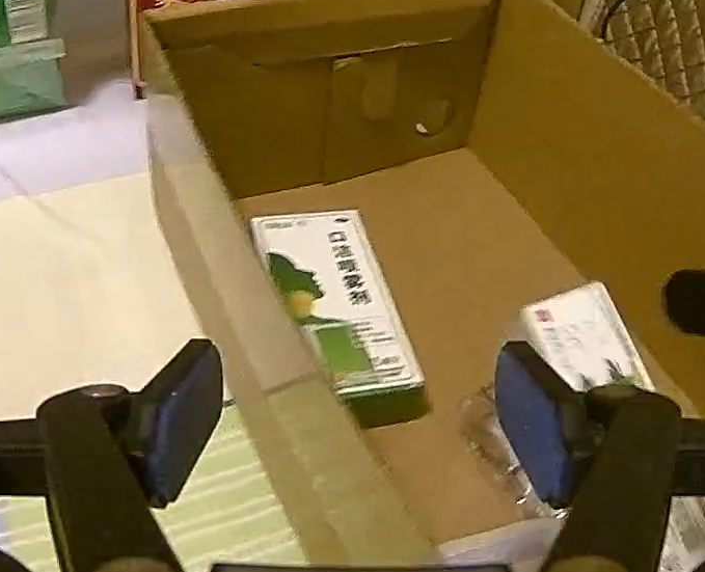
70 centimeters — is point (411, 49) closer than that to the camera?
Yes
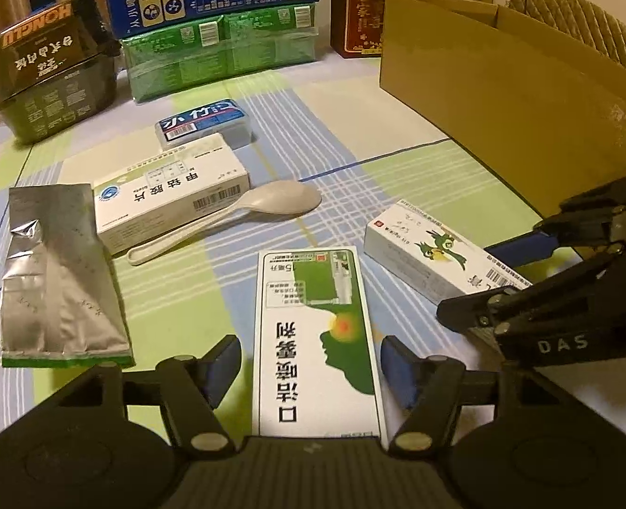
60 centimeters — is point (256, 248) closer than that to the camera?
Yes
